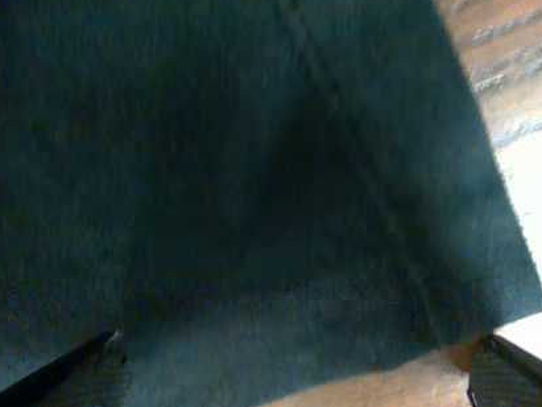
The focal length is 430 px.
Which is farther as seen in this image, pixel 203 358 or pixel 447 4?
pixel 203 358

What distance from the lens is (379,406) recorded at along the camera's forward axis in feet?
0.343

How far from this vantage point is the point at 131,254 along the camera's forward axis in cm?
9.6

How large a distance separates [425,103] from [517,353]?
1.97 inches

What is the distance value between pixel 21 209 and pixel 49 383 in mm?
41

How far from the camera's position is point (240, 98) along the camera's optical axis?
80 mm

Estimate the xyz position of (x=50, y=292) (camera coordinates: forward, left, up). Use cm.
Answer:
(10.3, 5.1, -2.1)

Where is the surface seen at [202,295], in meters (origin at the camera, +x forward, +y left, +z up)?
(0.097, 0.015, -0.021)

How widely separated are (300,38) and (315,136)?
0.70 inches

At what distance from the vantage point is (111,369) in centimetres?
9.0

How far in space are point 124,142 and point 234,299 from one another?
0.134 ft

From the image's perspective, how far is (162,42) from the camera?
79 millimetres

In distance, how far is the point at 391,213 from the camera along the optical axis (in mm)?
85

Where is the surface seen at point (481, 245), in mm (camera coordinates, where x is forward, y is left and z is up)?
(84, -43, -8)

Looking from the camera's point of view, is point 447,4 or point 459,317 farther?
point 459,317

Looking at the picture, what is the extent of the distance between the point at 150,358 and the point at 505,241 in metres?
0.085

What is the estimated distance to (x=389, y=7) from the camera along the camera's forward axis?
0.071m

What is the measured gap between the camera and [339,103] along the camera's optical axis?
7.8 cm

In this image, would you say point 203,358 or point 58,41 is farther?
point 203,358

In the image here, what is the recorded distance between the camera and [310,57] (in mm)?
76

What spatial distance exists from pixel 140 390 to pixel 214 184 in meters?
0.060
